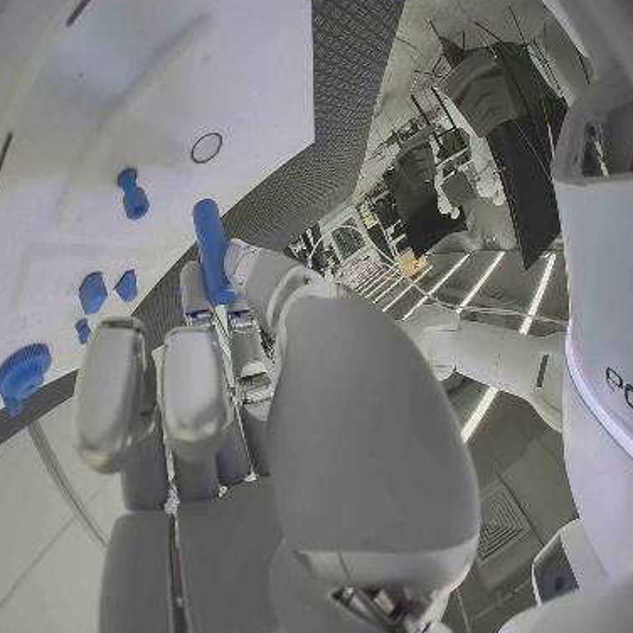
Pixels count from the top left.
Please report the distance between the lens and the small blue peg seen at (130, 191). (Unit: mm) I'd say 86 millimetres.
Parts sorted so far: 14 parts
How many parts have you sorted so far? 14 parts
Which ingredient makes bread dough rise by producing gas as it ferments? Yeast
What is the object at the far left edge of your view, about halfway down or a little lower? It is a round blue part with a ridged edge, like a gear.
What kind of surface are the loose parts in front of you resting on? They are resting on a smooth, white surface.
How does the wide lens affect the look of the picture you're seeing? It looks curved and distorted, like a fisheye view.
